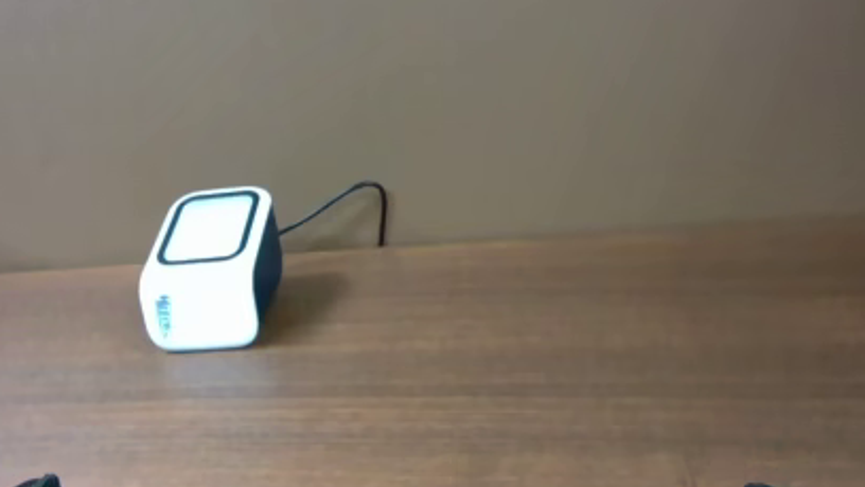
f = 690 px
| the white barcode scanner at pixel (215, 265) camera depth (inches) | 19.8 |
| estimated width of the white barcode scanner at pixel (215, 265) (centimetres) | 10.3 |
